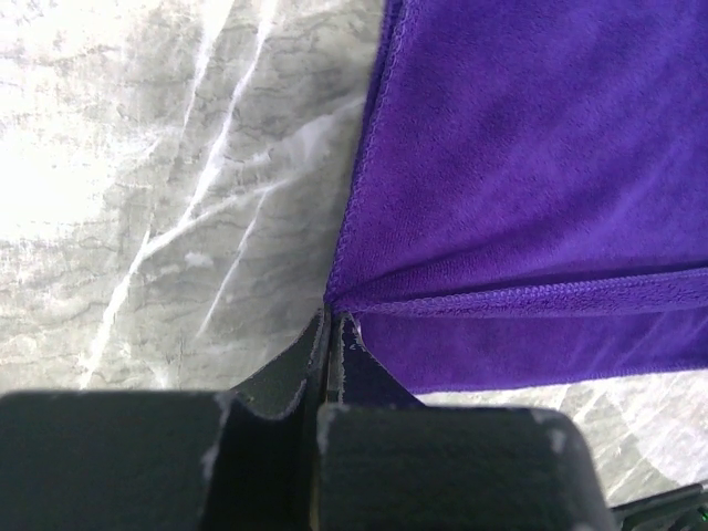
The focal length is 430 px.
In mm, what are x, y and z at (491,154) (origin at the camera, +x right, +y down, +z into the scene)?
(53, -43, 164)

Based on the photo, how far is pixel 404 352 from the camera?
0.637 feet

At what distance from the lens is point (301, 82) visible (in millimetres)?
134

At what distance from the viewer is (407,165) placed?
0.16m

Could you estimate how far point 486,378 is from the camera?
0.22 m

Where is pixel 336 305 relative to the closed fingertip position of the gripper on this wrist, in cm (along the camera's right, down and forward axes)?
(0.0, -0.3, 1.6)

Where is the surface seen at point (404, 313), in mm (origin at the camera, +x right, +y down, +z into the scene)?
(22, 19, 182)

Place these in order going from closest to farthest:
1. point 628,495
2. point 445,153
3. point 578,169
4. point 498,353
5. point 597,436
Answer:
point 445,153 → point 578,169 → point 498,353 → point 597,436 → point 628,495

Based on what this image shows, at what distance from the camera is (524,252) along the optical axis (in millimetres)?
188

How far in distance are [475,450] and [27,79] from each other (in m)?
0.14

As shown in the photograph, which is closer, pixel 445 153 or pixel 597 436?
pixel 445 153

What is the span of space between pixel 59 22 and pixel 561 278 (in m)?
0.21

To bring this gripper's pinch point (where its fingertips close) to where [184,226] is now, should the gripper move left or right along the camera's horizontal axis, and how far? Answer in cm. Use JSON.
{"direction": "left", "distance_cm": 4.9}

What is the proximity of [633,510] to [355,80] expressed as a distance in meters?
0.47

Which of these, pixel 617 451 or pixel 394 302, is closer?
pixel 394 302

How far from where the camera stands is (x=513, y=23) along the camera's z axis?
145mm

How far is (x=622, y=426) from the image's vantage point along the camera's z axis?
1.040 feet

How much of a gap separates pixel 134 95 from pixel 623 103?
180mm

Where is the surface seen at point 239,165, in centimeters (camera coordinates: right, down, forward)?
(-3.6, -3.3, 13.8)

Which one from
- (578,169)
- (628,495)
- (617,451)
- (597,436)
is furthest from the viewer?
(628,495)

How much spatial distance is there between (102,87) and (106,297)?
0.06 metres

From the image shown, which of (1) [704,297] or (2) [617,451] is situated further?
(2) [617,451]

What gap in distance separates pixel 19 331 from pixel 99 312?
0.076ft

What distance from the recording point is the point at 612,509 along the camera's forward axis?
15.01 inches

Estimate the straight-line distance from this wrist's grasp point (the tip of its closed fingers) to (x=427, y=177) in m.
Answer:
0.06

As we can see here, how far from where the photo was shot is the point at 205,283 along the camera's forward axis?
0.496 feet

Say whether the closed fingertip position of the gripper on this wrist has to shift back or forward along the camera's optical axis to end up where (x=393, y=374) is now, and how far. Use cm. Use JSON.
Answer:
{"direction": "forward", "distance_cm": 4.9}
